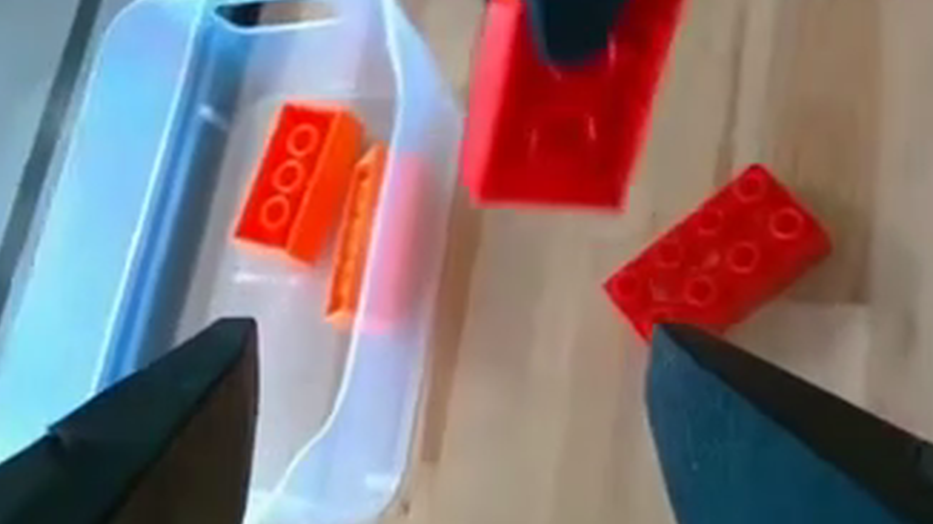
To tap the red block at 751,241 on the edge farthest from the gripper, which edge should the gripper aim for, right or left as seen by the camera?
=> Right
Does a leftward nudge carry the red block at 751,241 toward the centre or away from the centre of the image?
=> Toward the centre
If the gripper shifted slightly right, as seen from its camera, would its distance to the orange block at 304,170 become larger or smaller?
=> Larger
